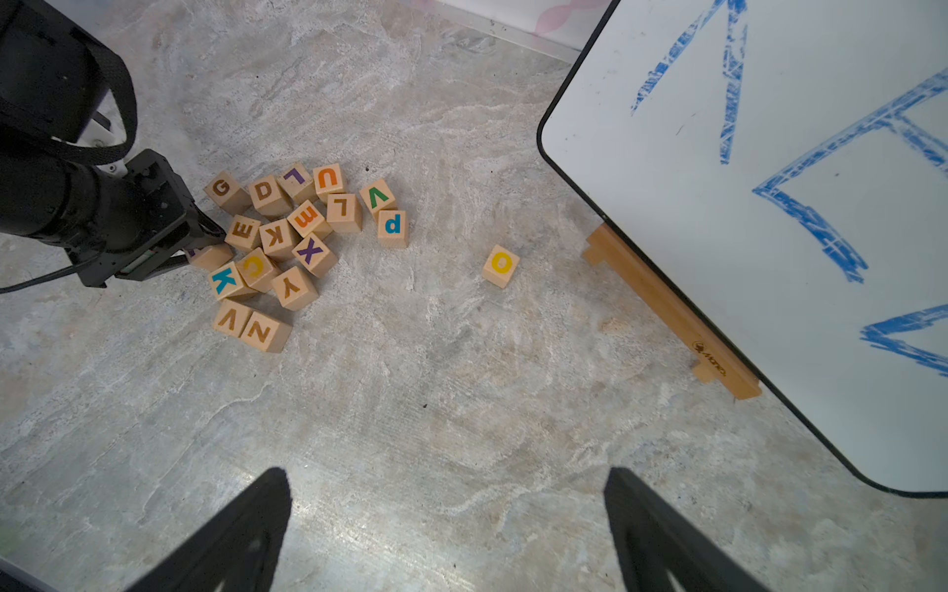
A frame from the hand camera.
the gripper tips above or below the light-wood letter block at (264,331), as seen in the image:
below
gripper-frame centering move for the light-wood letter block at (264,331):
left by 19 centimeters and down by 9 centimeters
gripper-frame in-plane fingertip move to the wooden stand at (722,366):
right by 24 centimeters and down by 10 centimeters
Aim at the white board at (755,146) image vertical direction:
up
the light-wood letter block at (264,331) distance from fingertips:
30 centimeters
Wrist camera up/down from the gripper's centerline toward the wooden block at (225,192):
up
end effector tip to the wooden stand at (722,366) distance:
31 centimeters
